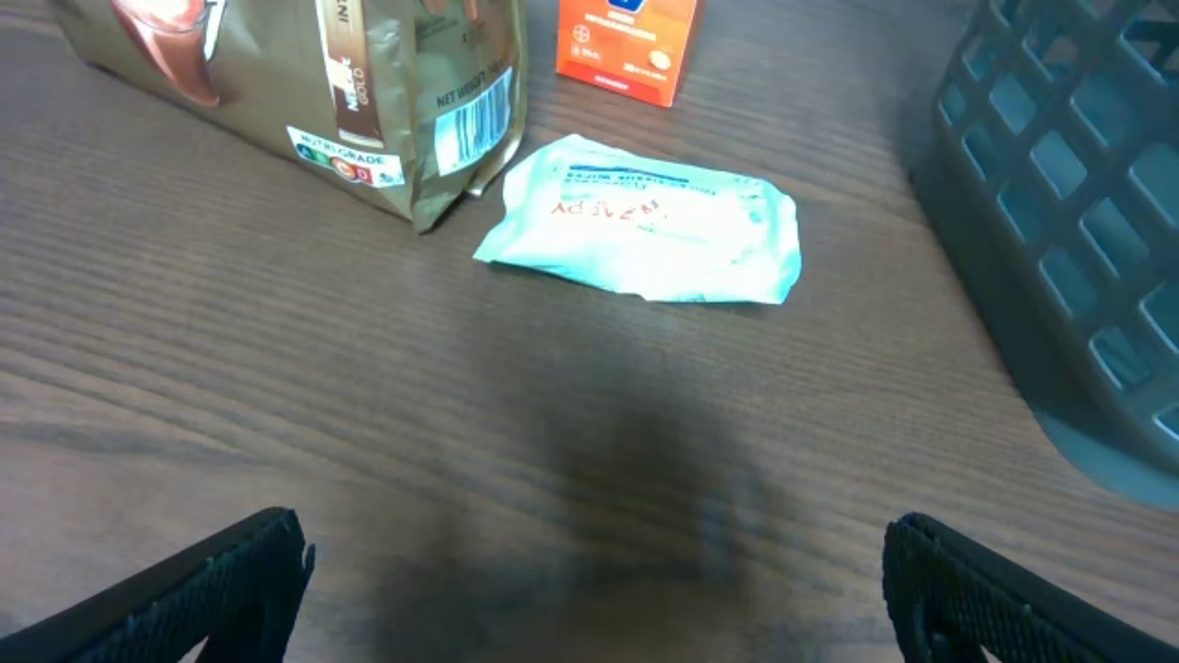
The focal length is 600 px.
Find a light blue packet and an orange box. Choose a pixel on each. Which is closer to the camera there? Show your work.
Light blue packet: at (665, 231), depth ~ 23.4 cm
Orange box: at (623, 35), depth ~ 30.1 cm
Comparison: 23.4 < 30.1
Closer to the camera: light blue packet
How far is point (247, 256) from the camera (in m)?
0.239
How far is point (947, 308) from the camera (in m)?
0.267
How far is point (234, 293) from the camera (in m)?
0.229
